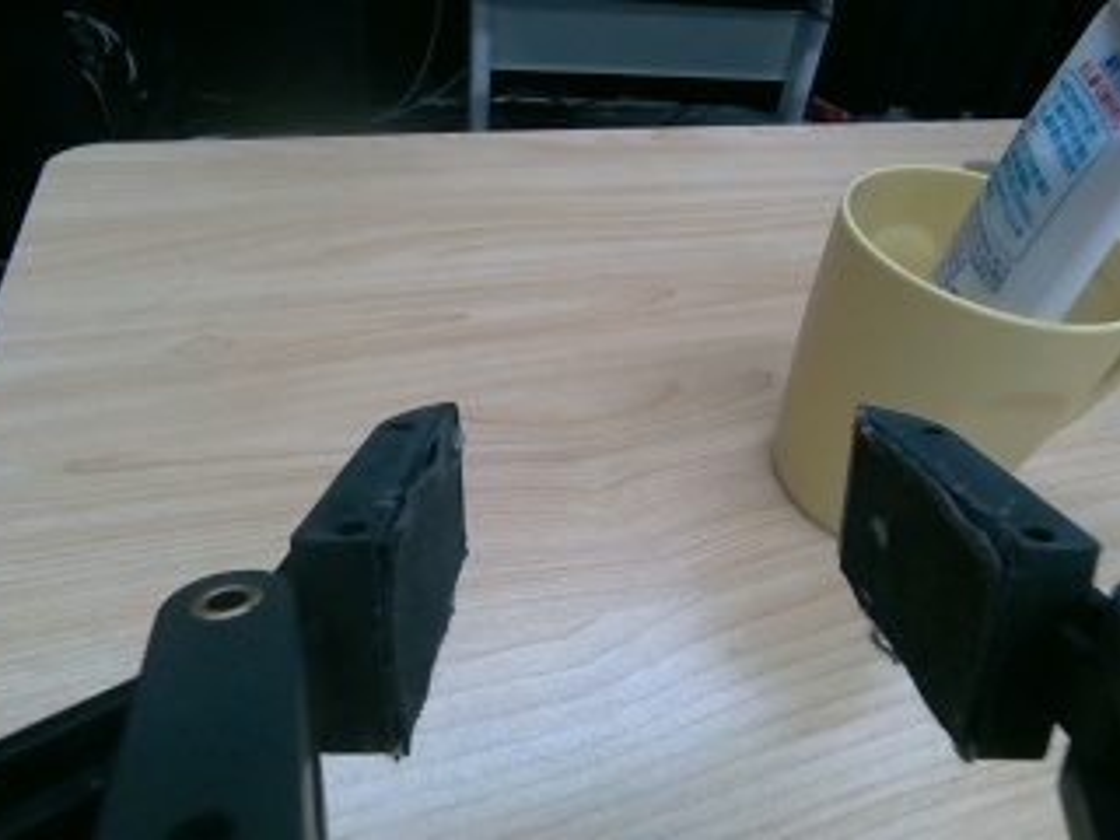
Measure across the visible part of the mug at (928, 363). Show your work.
Physical size: about 7.8 cm
Endpoints: (805, 309), (1065, 424)
Size in the image = sqrt((1065 - 805)^2 + (424 - 309)^2) = 284 px
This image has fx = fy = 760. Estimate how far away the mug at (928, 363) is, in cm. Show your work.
Distance from the camera = focal length * physical size / size in the image = 760 * 7.8 / 284 = 20.9 cm
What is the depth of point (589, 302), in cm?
34.0
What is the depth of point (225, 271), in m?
0.326
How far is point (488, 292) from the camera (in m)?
0.337
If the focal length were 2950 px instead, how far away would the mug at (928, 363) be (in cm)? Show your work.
Distance from the camera = focal length * physical size / size in the image = 2950 * 7.8 / 284 = 81.0 cm
